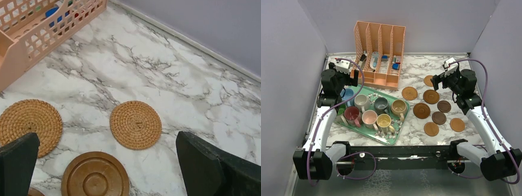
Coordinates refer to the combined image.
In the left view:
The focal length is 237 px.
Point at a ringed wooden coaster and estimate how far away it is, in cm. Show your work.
Position in the image: (95, 185)
Edges: (61, 186), (128, 186)
Apparent size = 128 - 61 = 67 px
Real size ≈ 10.8 cm
Depth = focal length * real size / apparent size = 237 * 10.8 / 67 = 38.2 cm
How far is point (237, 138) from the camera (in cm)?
47.9
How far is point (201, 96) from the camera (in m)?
0.51
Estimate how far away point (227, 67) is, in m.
0.56
